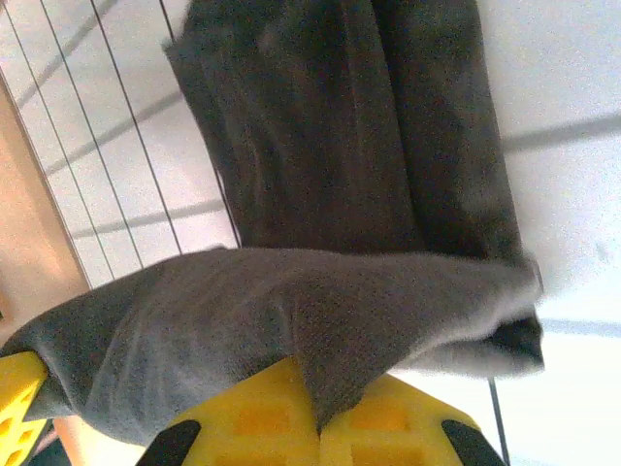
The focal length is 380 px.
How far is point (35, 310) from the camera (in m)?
0.609
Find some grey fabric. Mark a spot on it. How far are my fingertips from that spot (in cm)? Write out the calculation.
Where the fingertips would meet: at (318, 378), depth: about 9.3 cm
Grey fabric: at (141, 349), depth: about 14.9 cm
Forward = object depth - fingertip depth = 14.9 - 9.3 = 5.6 cm
Right of the fingertips: about -6.8 cm
Down from the fingertips: about 0.9 cm
Total distance = sqrt(forward^2 + right^2 + down^2) = sqrt(5.6^2 + (-6.8)^2 + 0.9^2) = 8.9 cm
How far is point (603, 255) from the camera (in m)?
0.181
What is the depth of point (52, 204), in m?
0.600
